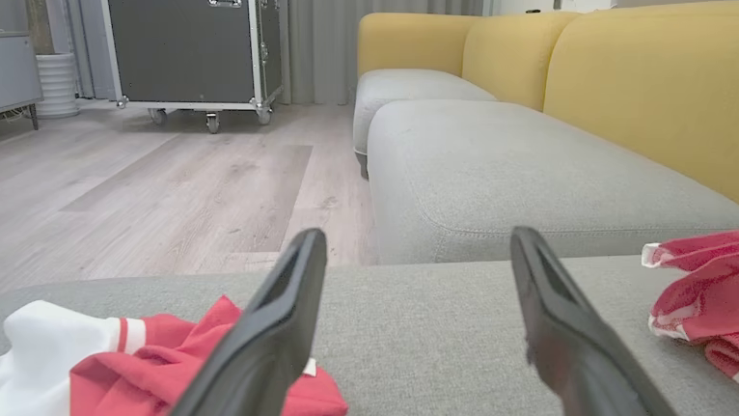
depth to point [353, 13]: 3.40 meters
farther from lens, point [557, 113] or point [143, 323]: point [557, 113]
point [230, 122] depth: 2.84 meters
point [334, 115] camera depth: 3.16 meters
farther of point [231, 79] and point [57, 28]: point [57, 28]
